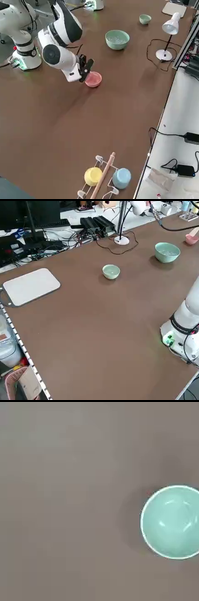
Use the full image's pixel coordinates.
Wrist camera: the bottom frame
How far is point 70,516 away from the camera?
64.1 cm

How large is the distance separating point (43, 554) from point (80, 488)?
0.450ft

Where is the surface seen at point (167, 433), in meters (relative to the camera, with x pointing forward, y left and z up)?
(0.600, -0.115, 0.114)

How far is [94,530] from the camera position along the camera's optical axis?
25.06 inches

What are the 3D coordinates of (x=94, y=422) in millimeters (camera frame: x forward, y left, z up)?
(617, 7, 131)

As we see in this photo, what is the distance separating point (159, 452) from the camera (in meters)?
0.605

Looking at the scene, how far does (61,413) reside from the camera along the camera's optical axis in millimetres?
624

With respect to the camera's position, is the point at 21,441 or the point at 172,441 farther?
the point at 21,441

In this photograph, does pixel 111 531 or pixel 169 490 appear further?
pixel 111 531

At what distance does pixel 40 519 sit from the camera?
649mm

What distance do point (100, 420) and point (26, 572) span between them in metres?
0.300

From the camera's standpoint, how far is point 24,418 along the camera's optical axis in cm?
63.5

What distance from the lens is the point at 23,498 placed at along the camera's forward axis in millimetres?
649

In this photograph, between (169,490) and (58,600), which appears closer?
(169,490)

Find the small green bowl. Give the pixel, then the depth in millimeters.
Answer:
[178,522], 597 millimeters

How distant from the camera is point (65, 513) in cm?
64.1

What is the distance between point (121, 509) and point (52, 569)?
166 millimetres

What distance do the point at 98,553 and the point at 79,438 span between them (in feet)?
0.664
